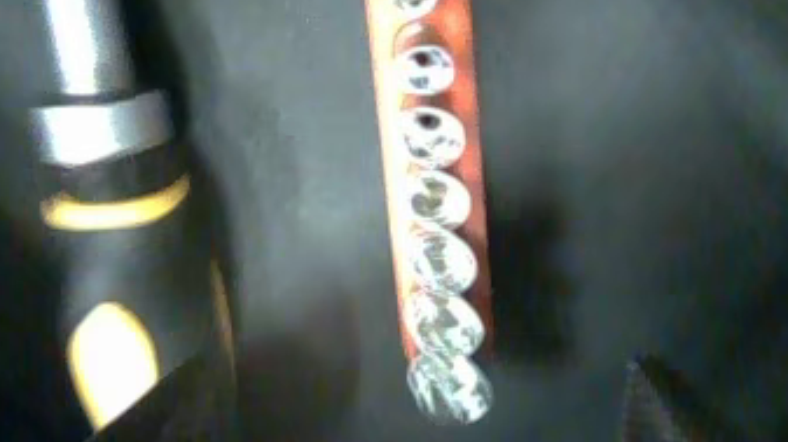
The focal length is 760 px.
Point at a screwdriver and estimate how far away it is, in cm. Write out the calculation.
Pixel: (141, 302)
Edge pixels: (42, 164), (175, 139)
Span in pixels = √((175 − 42)² + (164 − 139)²) = 135 px
True span ≈ 2.6 cm
Depth = focal length × true span ÷ span in pixels = 760 × 2.6 ÷ 135 = 14.6 cm
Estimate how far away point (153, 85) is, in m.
0.159
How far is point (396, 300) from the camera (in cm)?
18.4
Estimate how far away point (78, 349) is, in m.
0.155
